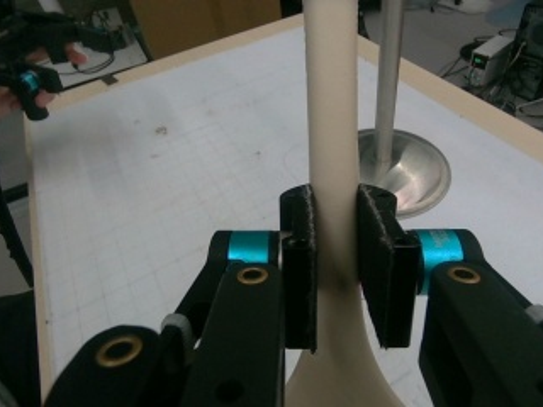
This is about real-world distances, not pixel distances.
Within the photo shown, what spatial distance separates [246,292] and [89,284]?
34.9cm

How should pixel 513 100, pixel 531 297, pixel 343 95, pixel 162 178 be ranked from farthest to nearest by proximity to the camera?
pixel 513 100, pixel 162 178, pixel 531 297, pixel 343 95

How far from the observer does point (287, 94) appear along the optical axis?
1.805 ft

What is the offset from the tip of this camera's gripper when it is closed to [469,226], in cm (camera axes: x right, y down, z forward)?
(17.1, 1.3, 22.4)

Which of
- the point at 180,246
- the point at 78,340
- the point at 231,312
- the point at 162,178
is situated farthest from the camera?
the point at 162,178

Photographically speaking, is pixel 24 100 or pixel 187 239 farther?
pixel 24 100

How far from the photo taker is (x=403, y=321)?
3.06 inches

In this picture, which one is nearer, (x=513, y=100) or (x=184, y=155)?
(x=184, y=155)

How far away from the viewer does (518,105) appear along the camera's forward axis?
56.87 inches

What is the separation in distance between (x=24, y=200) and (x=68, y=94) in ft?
3.423

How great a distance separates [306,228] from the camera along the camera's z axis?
0.274 feet

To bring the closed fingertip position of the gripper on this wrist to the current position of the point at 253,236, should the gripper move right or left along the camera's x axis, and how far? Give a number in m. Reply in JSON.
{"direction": "left", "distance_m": 0.021}

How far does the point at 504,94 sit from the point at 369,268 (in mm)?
1766

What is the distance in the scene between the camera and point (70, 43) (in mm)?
433

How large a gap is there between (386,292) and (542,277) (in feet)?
0.969

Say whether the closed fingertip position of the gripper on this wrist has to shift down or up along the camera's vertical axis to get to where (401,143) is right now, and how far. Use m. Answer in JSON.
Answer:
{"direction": "up", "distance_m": 0.079}

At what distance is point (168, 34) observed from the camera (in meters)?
1.991

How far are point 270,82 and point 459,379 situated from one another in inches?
22.33

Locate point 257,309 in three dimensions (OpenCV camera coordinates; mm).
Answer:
(-2, 17, 60)

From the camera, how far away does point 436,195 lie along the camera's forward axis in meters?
0.362

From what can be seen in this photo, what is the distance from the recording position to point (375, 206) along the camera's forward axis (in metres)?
0.091

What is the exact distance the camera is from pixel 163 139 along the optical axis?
0.512m

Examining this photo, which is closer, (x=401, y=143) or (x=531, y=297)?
(x=531, y=297)

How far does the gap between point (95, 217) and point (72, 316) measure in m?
0.121

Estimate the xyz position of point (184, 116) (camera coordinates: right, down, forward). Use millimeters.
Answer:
(-126, -128, 548)

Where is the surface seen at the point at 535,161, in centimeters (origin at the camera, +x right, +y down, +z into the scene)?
(28.6, -4.5, 37.8)

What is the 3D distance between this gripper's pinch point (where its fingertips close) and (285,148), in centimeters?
35.8
